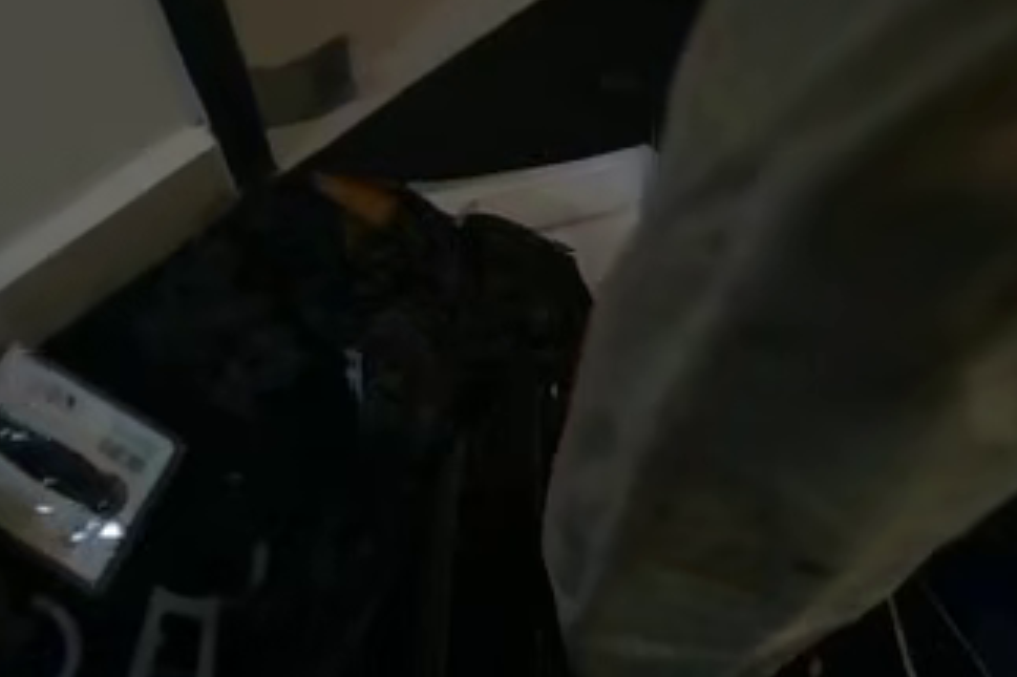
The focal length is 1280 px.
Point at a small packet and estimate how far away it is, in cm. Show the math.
Position in the image: (55, 461)
Edge pixels: (10, 536), (98, 395)
Size in pixels = sqrt((98 - 10)**2 + (536 - 395)**2) = 166 px
Real size ~ 9.0 cm
Distance from the camera = focal length * real size / size in pixels = 1280 * 9.0 / 166 = 69.4 cm
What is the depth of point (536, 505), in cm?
7.6
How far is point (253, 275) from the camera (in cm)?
76.4
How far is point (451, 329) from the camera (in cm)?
67.8
